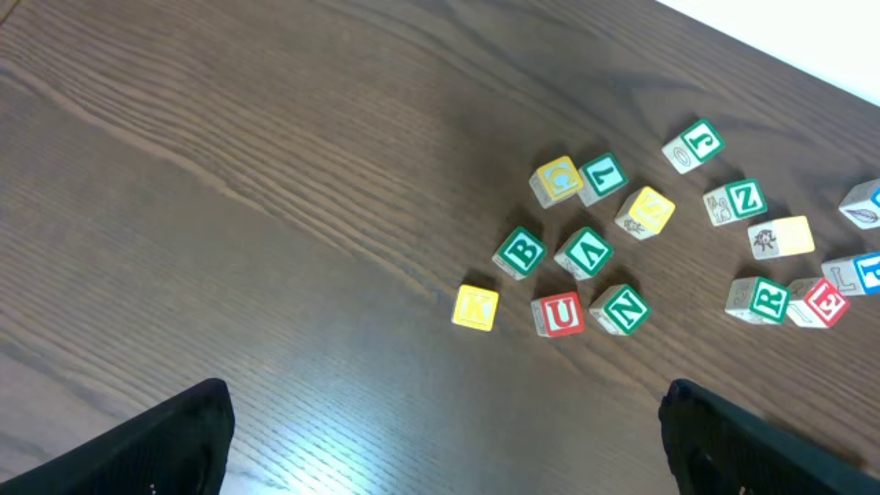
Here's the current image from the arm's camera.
how far sideways is the pale block at (780, 238) from the tool tip 10.8 inches to the right
How far in the gripper's pointing direction does the pale block at (780, 238) lie beyond the fingertips? 10.2 inches
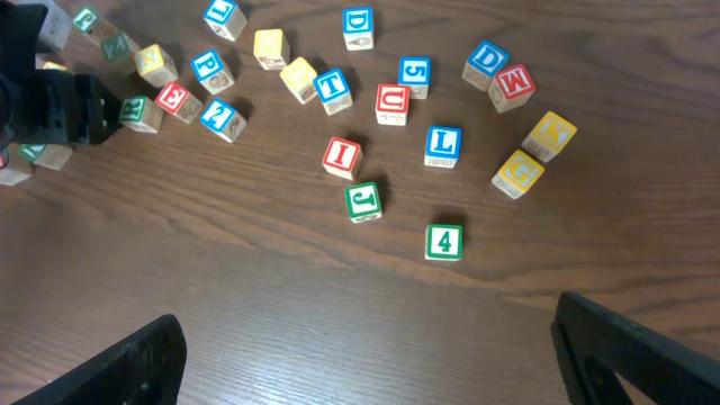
how far sideways is the pale block at (141, 114) from the tool tip 9.1 inches to the left
How far in the gripper's pointing direction does the pale block at (141, 114) lie beyond the fingertips? 12.4 inches
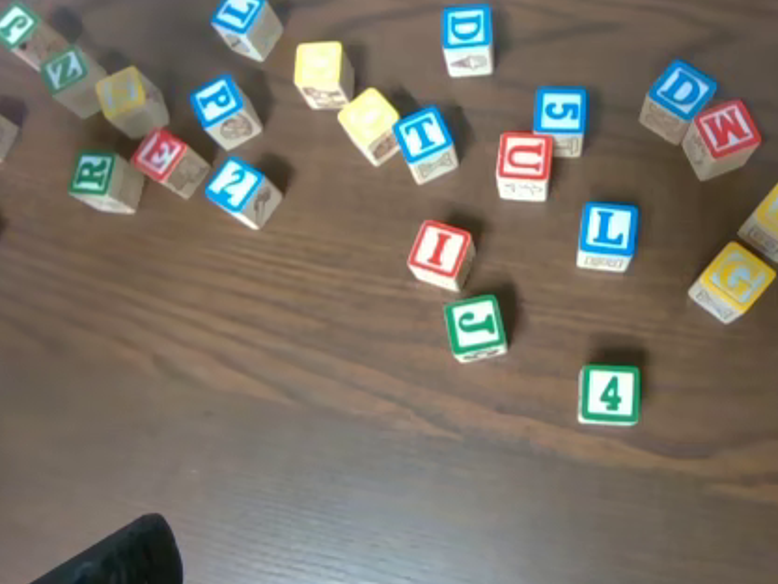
how far sideways is the pale block at (443, 247) from the tool tip 0.6 inches to the left
How far in the gripper's pointing direction does the pale block at (443, 247) lie beyond the fingertips? 10.5 inches
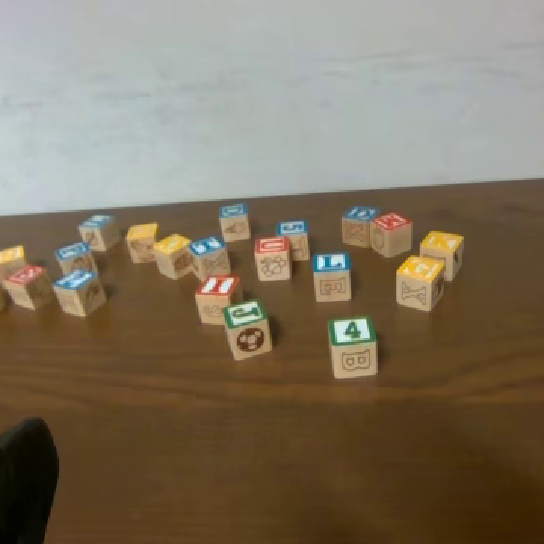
how far sideways is the pale block at (422, 269) from the tool tip 4.1 inches to the right
How far in the gripper's pointing direction does the pale block at (422, 269) lie beyond the fingertips? 11.2 inches
